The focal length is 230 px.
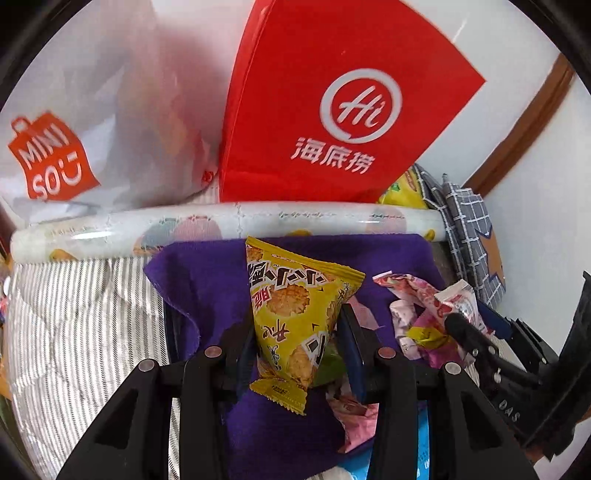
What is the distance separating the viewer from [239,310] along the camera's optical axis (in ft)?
0.64

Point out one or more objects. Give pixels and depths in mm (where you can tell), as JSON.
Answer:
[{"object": "yellow snack packet", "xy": [296, 314], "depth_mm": 97}, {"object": "white plastic shopping bag", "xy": [74, 129]}, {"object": "pink-and-white packet", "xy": [436, 310]}, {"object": "purple cloth", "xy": [207, 288], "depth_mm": 192}]

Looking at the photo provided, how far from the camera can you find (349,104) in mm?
173

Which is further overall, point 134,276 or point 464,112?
point 464,112

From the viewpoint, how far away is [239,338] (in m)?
0.08

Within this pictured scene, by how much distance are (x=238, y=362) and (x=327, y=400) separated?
0.418 feet

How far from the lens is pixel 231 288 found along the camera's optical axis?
7.91 inches

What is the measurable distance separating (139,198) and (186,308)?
0.11 meters

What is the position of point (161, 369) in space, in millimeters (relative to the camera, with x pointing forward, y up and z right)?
(66, -44, -52)

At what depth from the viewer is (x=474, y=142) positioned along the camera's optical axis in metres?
0.40

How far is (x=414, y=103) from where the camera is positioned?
0.570ft

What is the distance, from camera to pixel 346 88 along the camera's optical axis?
0.16 m

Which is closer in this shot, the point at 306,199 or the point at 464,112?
the point at 306,199

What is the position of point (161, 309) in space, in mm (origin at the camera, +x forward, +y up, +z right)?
(172, -52, -123)

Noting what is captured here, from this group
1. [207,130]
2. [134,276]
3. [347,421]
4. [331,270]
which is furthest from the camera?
[207,130]

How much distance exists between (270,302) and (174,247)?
11.4 cm

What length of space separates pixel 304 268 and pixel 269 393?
2.57 inches

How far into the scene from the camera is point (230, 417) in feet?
0.46
